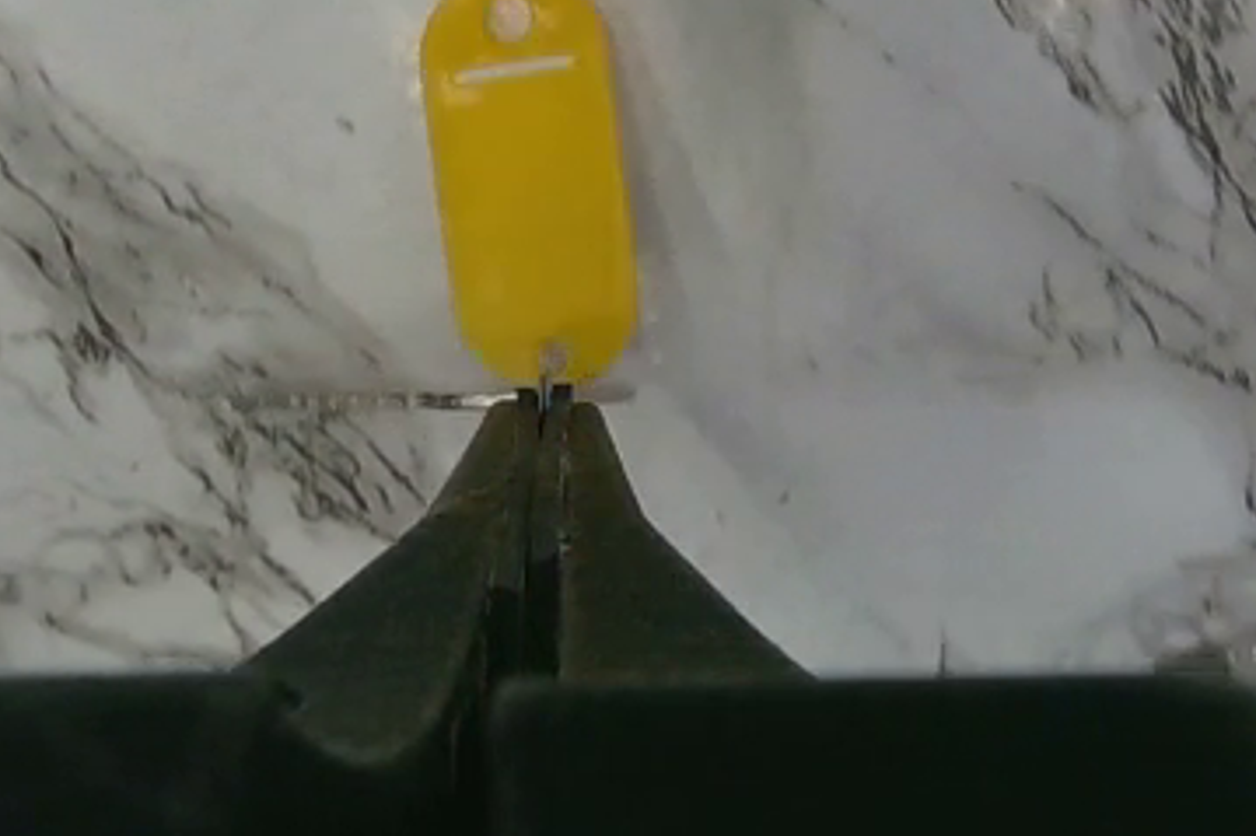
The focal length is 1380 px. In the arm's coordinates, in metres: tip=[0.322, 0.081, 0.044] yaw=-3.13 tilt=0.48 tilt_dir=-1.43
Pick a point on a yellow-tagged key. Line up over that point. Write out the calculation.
Yellow-tagged key: at (519, 113)
Spot straight below the gripper: (561, 357)
Error right in the picture: about -0.005 m
Error up in the picture: about 0.029 m
Picture right, in the arm's axes = (cos(yaw), sin(yaw)) = (cos(-3.13), sin(-3.13)) = (-1.000, -0.012)
Picture up, in the arm's axes = (-sin(yaw), cos(yaw)) = (0.012, -1.000)
Move = error right * picture right + error up * picture up = -0.005 * (-1.000, -0.012) + 0.029 * (0.012, -1.000) = (0.005, -0.029) m
Target = tip + move = (0.322, 0.081) + (0.005, -0.029) = (0.327, 0.052) m
Distance to move = sqrt(0.005^2 + (-0.029)^2) = 0.029 m
Already lined up (within 0.02 m)? 0.029 >= 0.02, so no
